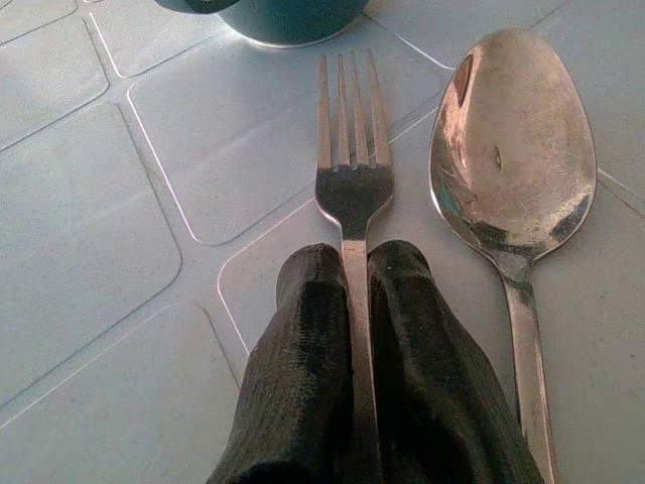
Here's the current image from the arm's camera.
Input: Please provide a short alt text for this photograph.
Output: A gripper with two dark fingers is positioned around a metal fork, with a spoon lying nearby.
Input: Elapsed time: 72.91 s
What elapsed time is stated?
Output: The stated elapsed time is 72.91 s.
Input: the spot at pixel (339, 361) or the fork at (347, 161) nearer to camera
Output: The spot at pixel (339, 361)
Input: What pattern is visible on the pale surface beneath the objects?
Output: Rounded rectangular outlines
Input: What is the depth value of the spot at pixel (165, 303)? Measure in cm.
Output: Approx. 10.9 centimetres
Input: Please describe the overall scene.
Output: A metal fork and a large metal spoon are seen side by side on a pale surface, with two dark gripper fingers on either side of the fork's handle. Part of a dark teal object is visible at the top edge of the view.
